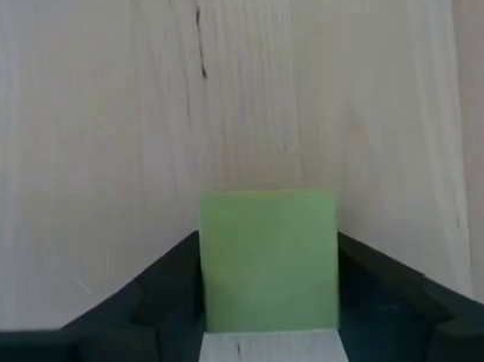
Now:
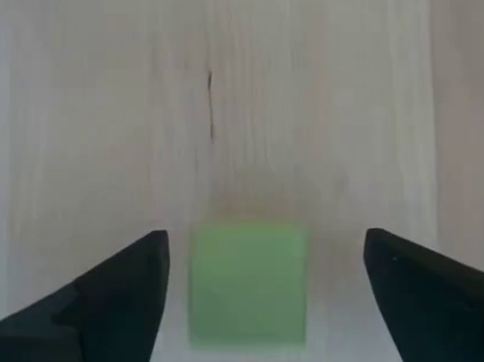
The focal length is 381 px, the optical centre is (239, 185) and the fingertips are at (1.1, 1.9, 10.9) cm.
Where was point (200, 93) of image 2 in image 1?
[188, 29]
